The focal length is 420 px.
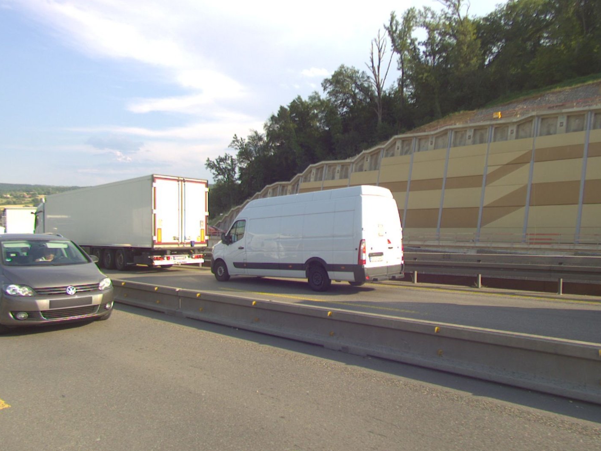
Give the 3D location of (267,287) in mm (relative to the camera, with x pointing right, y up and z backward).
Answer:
(-976, -1817, -12867)

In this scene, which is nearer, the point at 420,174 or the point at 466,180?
the point at 466,180

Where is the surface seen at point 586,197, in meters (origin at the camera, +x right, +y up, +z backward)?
(29.18, 2.76, -42.63)

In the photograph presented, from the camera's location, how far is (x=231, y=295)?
10.9 m

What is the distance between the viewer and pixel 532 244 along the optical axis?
41.6 metres

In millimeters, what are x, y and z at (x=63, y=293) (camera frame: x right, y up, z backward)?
(-4116, -1155, -7471)

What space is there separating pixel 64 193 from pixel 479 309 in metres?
23.1

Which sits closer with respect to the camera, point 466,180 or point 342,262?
point 342,262

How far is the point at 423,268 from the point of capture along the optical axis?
1244 centimetres

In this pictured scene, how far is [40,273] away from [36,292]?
0.34 m

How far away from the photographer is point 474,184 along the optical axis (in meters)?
50.3

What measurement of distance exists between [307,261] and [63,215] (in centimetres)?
1837

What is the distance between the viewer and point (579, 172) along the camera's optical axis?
43419mm

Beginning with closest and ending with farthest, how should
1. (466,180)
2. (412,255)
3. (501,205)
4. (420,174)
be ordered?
(412,255) → (501,205) → (466,180) → (420,174)

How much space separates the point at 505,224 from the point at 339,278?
42.5 m

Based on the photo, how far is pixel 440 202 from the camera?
52744mm

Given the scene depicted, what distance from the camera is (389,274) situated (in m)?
11.0

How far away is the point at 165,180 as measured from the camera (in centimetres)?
1764

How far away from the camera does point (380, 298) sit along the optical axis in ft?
33.0

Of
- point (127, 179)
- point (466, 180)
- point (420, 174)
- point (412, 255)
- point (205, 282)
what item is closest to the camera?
point (412, 255)

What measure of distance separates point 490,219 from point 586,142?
39.7 feet

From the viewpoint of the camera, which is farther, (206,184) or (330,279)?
(206,184)

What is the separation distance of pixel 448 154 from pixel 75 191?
43.6m
